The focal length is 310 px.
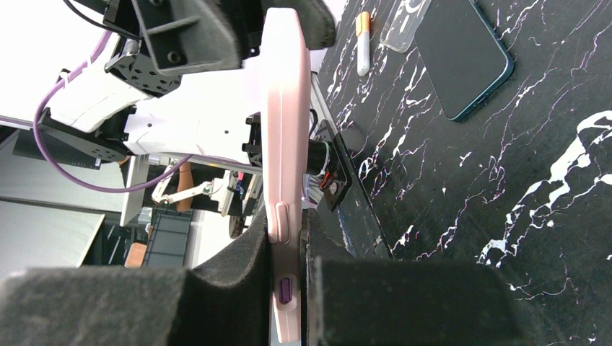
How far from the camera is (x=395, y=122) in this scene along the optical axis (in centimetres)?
39.0

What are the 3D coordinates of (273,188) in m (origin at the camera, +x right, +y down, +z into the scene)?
(-0.010, 0.004, 0.095)

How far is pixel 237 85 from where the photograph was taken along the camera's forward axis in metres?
0.74

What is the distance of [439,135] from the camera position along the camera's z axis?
0.31 meters

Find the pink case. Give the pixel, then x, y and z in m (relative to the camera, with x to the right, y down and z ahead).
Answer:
(283,109), at (-0.006, -0.017, 0.081)

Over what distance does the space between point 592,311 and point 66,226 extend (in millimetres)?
3419

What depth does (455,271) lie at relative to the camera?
34 mm

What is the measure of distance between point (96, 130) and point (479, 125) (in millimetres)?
487

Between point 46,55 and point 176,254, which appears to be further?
point 176,254

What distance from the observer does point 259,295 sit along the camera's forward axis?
3.25 inches

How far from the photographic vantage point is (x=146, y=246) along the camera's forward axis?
2.44 m

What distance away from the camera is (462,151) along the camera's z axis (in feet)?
0.92

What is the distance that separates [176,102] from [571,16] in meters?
0.48

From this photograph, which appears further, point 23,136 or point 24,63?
point 23,136

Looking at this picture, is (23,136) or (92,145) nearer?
(92,145)

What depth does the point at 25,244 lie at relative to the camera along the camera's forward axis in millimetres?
2554

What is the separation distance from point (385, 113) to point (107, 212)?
3.17 metres

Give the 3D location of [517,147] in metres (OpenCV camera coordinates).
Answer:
(0.158, -0.022, 0.233)
